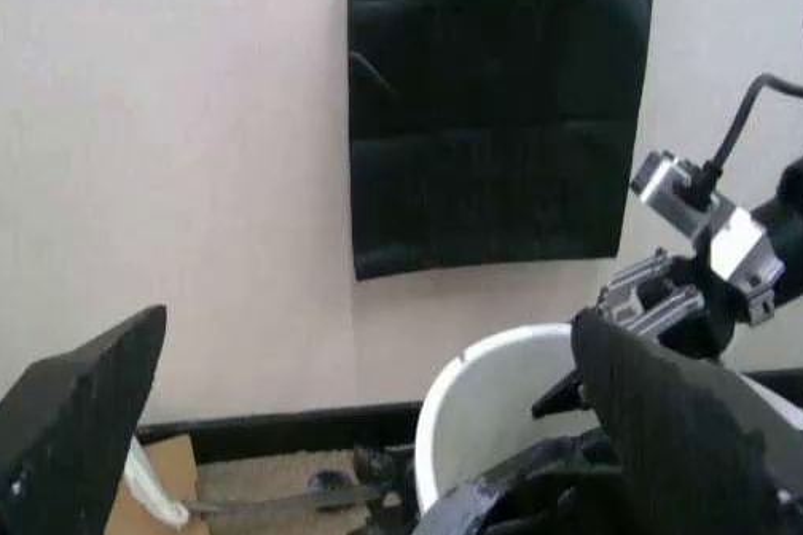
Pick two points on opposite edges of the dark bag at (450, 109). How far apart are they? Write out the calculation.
Real span ≈ 30.8 cm
Endpoints: (349, 109), (638, 109)
Span in the image = 638 − 349 = 289 px
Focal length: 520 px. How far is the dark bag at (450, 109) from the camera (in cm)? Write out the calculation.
Depth = focal length × real span ÷ span in the image = 520 × 30.8 ÷ 289 = 55.4 cm
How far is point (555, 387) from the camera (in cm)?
39.8
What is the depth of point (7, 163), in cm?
53.3
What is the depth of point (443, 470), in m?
0.346
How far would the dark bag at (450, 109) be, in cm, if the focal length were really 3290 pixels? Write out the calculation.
Depth = focal length × real span ÷ span in the image = 3290 × 30.8 ÷ 289 = 350.6 cm
